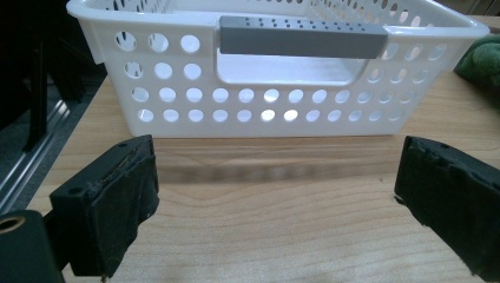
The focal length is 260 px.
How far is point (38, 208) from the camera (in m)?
0.12
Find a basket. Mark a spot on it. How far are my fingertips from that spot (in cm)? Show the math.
Where the fingertips would meet: pixel (271, 158), depth ≈ 11.4 cm
Basket: pixel (228, 67), depth ≈ 24.7 cm
Ahead = object depth - fingertip depth = 24.7 - 11.4 = 13.3 cm
Right of the fingertips ≈ -3.1 cm
Down from the fingertips ≈ -7.9 cm
Straight-line distance = √(ahead² + right² + down²) = √(13.3² + (-3.1)² + (-7.9)²) = 15.8 cm
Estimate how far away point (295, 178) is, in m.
0.16
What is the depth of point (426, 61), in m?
0.15
